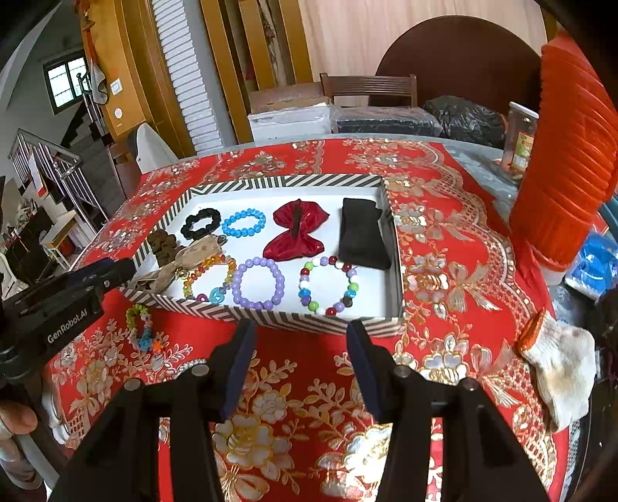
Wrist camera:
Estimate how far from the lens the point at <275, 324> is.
about 8.0 inches
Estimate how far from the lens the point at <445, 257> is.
about 9.3 inches
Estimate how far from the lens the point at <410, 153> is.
about 17.1 inches
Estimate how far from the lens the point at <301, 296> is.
about 9.0 inches
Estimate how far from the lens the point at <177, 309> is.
about 9.0 inches
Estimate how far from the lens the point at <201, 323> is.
about 9.0 inches
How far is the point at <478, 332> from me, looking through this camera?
about 6.7 inches
